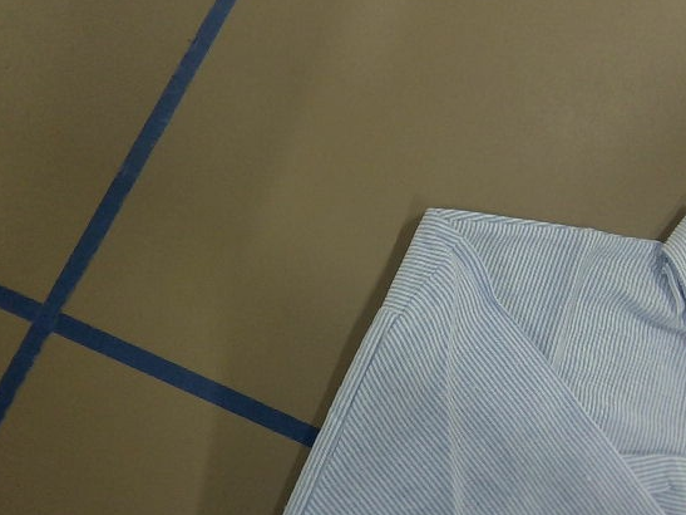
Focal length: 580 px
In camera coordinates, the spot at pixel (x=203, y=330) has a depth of 291 mm.
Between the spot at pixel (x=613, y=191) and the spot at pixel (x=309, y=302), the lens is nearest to the spot at pixel (x=309, y=302).
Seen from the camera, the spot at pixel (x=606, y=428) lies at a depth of 318 mm.
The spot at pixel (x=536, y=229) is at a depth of 332 mm.
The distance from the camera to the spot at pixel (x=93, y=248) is 289 mm.
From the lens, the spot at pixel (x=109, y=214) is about 293 mm away.
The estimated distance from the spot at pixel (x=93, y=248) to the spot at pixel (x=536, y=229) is 238 mm.
